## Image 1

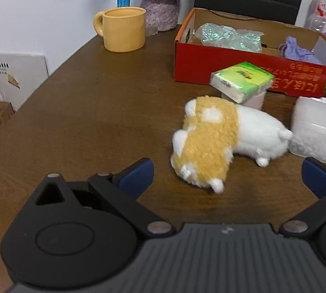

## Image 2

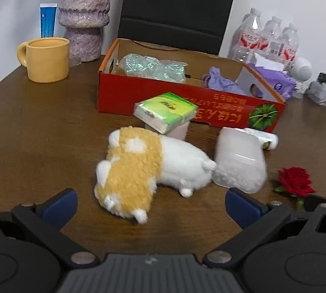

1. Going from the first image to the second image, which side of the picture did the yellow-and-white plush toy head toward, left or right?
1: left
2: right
1
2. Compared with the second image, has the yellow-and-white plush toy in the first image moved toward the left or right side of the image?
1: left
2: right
2
